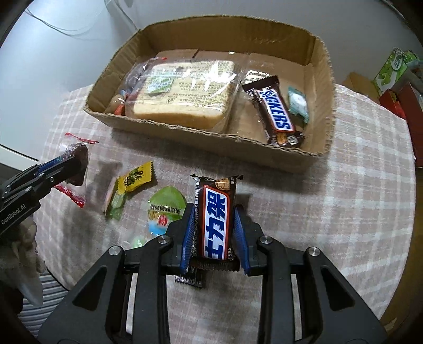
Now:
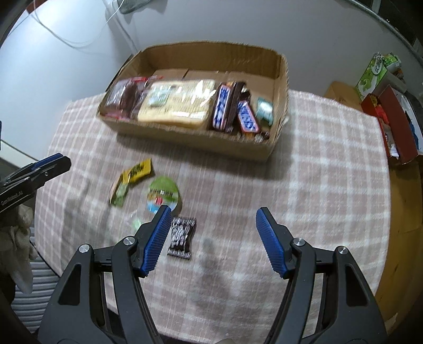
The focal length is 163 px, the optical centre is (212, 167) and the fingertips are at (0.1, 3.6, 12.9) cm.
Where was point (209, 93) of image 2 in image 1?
[228, 78]
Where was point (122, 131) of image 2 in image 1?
[118, 126]
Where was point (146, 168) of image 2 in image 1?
[145, 174]
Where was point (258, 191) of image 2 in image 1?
[289, 208]
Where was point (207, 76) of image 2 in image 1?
[223, 57]
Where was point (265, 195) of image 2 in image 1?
[296, 214]
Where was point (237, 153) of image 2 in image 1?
[267, 160]
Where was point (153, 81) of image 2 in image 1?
[154, 63]
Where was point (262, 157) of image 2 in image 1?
[301, 168]
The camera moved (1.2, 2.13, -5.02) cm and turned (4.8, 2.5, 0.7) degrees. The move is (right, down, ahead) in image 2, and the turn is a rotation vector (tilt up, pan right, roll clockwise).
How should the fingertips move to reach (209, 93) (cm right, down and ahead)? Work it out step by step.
Same point in image 1: (228, 78)
Lens distortion: too large to triangulate
Depth ~ 19.9 cm
Right of the camera ~ -0.3 cm
Down from the camera ~ -9.6 cm
From the fingertips = (right, down, depth) - fingertips = (-0.3, -9.6, 19.9) - (0.1, 3.6, 12.9) = (-0.4, -13.2, 7.0) cm
Is that point where the fingertips would close? no
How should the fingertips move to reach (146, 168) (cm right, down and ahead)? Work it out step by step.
Same point in image 1: (145, 174)
Lens distortion: small
Without the rotation = (145, 174) rotated by (-4.8, -2.5, -0.7) degrees = (136, 189)
Parallax in y = 189 - 168 = 21 px
Pixels from centre = 189 - 167 = 22 px
Depth = (focal length * move down - pixels from centre * move ahead) / parallax = (163 * 2.13 - 22 * (-5.02)) / 21 = (347.19 - (-110.44)) / 21 = 457.63 / 21 = 21.8 cm
Right of the camera ~ -9.4 cm
Down from the camera ~ 0.1 cm
From the fingertips = (right, down, depth) - fingertips = (-9.4, 0.1, 21.8) - (0.1, 3.6, 12.9) = (-9.5, -3.5, 8.9) cm
Is that point where the fingertips would close? no
